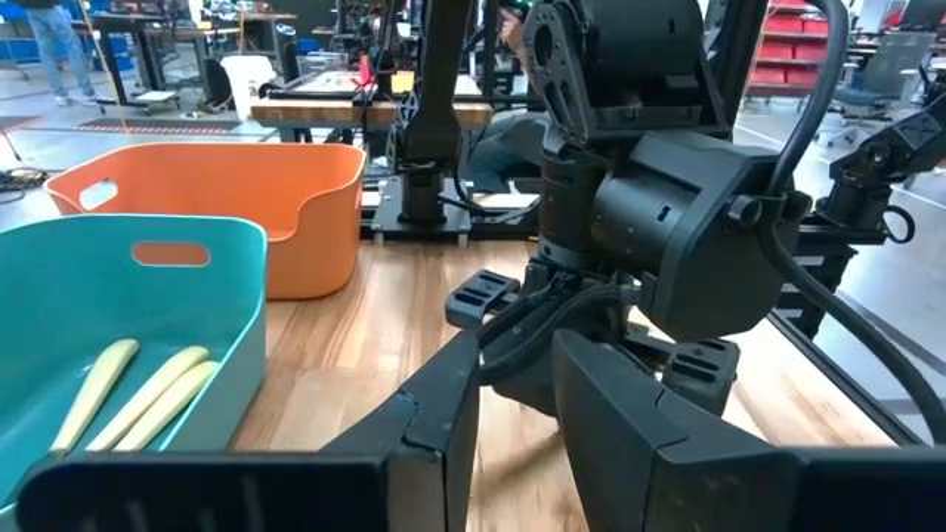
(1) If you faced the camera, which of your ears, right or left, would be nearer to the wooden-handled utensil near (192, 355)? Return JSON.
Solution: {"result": "right"}
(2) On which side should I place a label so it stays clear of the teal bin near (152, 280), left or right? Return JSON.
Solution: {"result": "right"}
